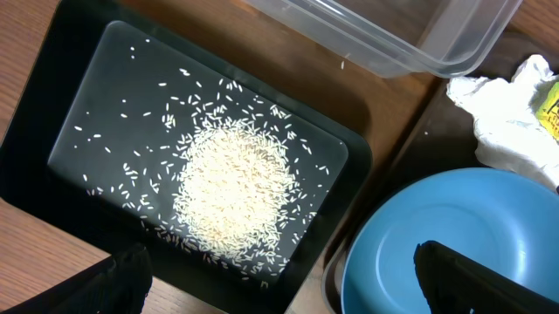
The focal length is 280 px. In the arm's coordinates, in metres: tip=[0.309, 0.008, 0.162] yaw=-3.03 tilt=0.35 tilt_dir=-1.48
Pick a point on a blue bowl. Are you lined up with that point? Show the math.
Blue bowl: pixel (484, 210)
Spot straight below the gripper: (279, 174)
Gap right in the image: about 0.188 m
Gap up in the image: about -0.030 m
Image right, in the arm's axes = (cos(yaw), sin(yaw)) = (cos(-3.03), sin(-3.03)) = (-0.994, -0.111)
Image up, in the arm's axes = (-sin(yaw), cos(yaw)) = (0.111, -0.994)
Move = gap right * image right + gap up * image up = 0.188 * (-0.994, -0.111) + (-0.030) * (0.111, -0.994) = (-0.190, 0.009) m
Target = tip + move = (0.309, 0.008) + (-0.190, 0.009) = (0.119, 0.017) m
Distance to move = sqrt((-0.190)^2 + 0.009^2) = 0.190 m
Lined up (within 0.02 m)? 0.190 >= 0.02, so no
